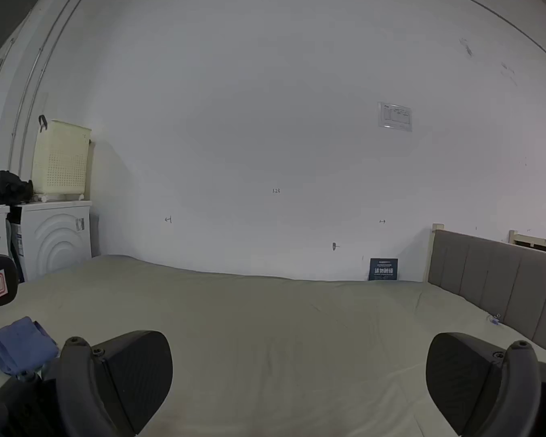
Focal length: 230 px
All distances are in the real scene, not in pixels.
How far is pixel x=122, y=177 from pixel x=353, y=398?
approx 165.2 cm

How far is pixel x=127, y=147 located from pixel x=314, y=111?
About 122.6 cm.

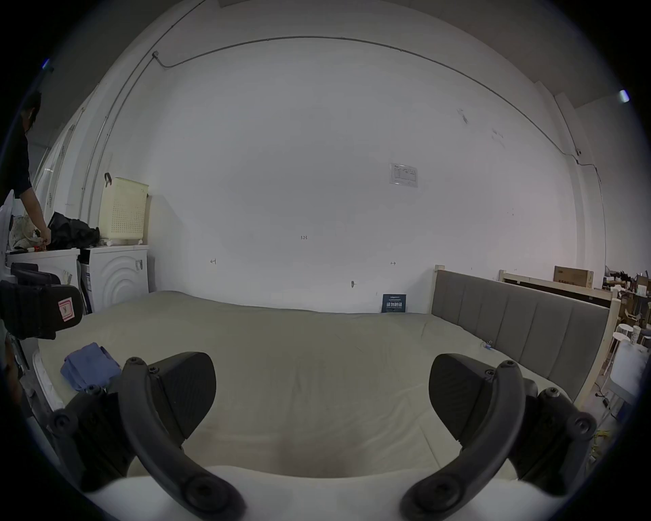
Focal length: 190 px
How far is pixel x=421, y=126 from pixel x=412, y=309?
approx 146.5 cm

How far is pixel x=440, y=201 located from pixel x=244, y=343?
About 152.3 cm.

